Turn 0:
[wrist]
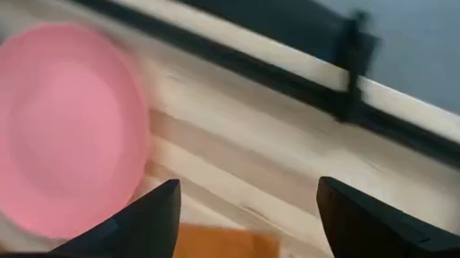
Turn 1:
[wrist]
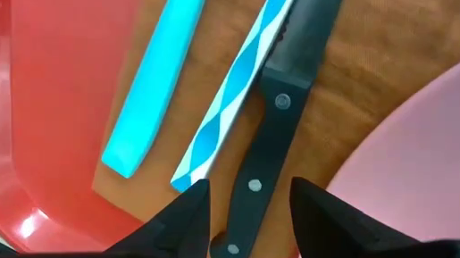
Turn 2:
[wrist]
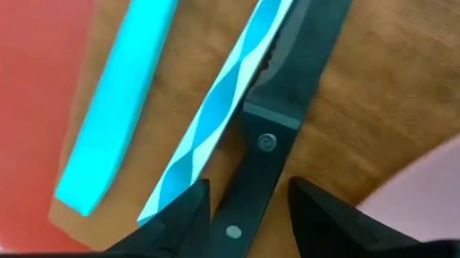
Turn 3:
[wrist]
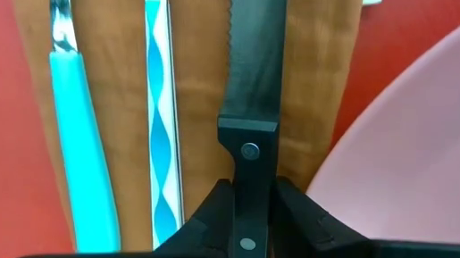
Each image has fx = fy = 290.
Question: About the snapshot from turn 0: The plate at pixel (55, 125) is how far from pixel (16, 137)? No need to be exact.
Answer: 62 mm

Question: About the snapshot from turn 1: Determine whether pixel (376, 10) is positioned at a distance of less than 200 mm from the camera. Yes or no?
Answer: yes

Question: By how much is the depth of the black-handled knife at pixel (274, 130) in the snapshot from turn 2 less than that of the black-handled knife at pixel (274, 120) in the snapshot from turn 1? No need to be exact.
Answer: 22 mm

